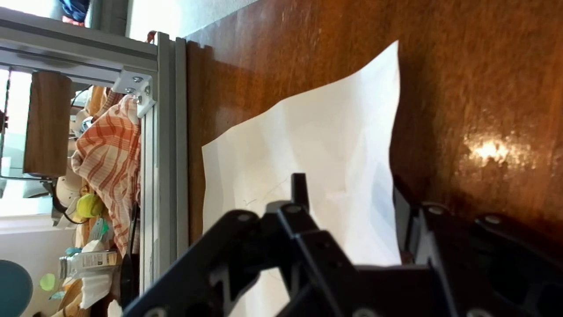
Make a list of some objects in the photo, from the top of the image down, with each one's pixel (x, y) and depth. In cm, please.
aluminum profile frame: [156, 75]; 42.7 cm
white paper sheet: [338, 134]; 21.6 cm
brown wooden block: [46, 151]; 35.5 cm
orange checkered cloth: [107, 155]; 61.3 cm
yellow-green ball: [89, 205]; 87.9 cm
clear plastic bottle: [81, 265]; 67.9 cm
dark teal round object: [16, 287]; 34.4 cm

